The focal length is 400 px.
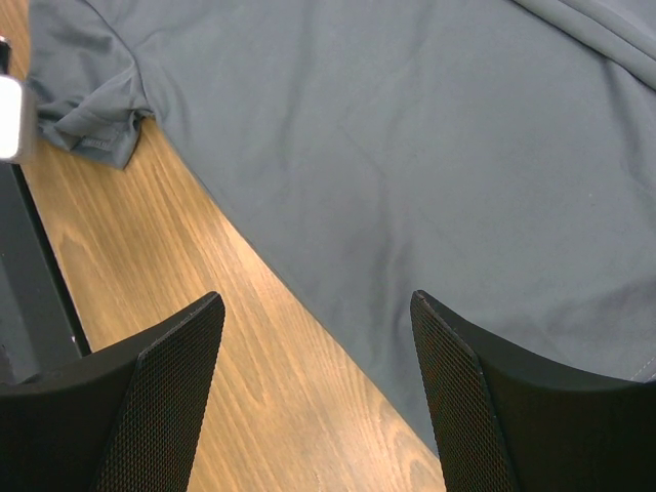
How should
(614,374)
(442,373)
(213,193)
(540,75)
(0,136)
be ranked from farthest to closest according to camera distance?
(213,193) → (540,75) → (614,374) → (0,136) → (442,373)

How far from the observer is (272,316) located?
28.6cm

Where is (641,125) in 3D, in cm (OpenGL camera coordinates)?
(19.2, 7.6, -24.6)

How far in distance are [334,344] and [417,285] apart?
2.73 inches

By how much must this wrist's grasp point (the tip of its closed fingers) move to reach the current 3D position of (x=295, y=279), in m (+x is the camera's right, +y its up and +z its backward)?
(-0.019, -0.002, -0.135)

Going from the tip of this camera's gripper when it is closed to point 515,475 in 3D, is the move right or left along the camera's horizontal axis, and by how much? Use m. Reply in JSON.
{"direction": "right", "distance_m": 0.038}

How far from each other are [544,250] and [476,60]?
134 millimetres

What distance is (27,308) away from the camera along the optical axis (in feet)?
1.085

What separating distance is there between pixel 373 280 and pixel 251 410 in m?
0.126

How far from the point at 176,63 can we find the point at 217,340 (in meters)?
0.266

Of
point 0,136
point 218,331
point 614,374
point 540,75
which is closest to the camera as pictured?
point 218,331

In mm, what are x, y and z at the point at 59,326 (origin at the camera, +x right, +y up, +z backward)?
(-220, -64, -323)

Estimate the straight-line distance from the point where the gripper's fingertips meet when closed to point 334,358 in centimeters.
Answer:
13.7

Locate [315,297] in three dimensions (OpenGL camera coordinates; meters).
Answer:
(-0.011, -0.034, -0.280)

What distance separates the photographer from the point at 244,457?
28.2cm

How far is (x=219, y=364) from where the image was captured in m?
0.291

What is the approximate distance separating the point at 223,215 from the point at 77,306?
0.475 ft

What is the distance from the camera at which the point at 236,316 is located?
29.2 cm

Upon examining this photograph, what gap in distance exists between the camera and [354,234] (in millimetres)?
278

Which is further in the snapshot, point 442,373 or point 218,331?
point 218,331

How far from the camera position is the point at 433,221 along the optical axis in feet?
0.876

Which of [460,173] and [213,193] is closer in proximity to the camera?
[460,173]

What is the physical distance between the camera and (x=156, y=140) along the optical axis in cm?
31.8

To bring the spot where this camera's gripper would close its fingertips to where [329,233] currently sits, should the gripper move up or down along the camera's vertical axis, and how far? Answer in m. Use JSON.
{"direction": "up", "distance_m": 0.030}

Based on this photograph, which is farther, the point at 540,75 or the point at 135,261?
the point at 135,261

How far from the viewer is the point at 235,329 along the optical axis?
291mm

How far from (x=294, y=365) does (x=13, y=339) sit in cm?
24.3
